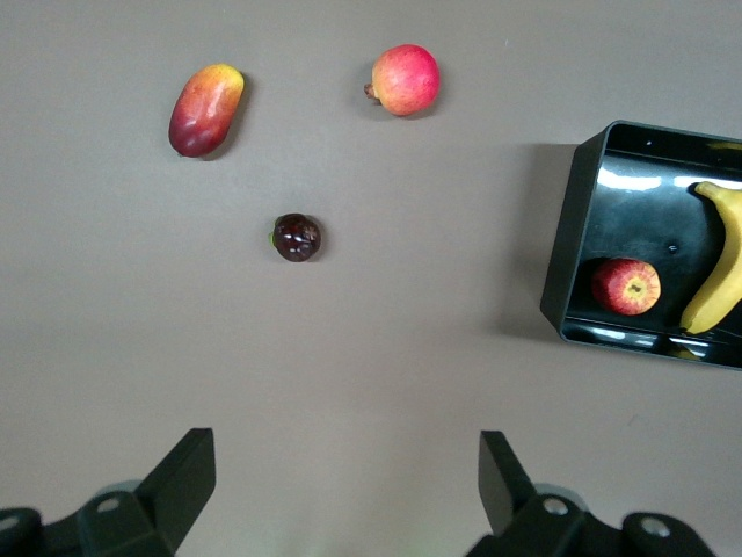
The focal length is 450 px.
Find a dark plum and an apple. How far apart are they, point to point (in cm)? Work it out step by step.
Dark plum: pixel (297, 238), depth ≈ 54.6 cm
Apple: pixel (624, 283), depth ≈ 52.1 cm
Gap in the image plane ≈ 38.9 cm
Depth gap = 54.6 - 52.1 = 2.5 cm
Distance = √(gap in the image plane² + depth gap²) = √(38.9² + 2.5²) = 39.0 cm
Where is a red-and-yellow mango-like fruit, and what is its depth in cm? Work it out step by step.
Pixel: (206, 103)
Opposite edges: (187, 155), (221, 64)
Apparent span = √((221 - 187)² + (155 - 64)²) = 97 px
Actual span ≈ 11.4 cm
Depth = focal length × actual span / apparent span = 450 × 11.4 / 97 = 52.9 cm
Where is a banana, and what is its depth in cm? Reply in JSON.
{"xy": [717, 296], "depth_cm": 54.7}
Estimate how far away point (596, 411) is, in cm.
62.0
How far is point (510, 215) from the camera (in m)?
0.581
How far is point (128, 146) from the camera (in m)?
0.586
